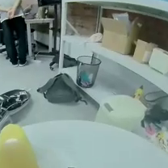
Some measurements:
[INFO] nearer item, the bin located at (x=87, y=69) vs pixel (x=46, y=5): the bin located at (x=87, y=69)
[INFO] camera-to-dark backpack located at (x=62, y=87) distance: 1.33 m
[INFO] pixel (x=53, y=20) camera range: 2.29 m
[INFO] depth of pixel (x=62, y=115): 1.14 m
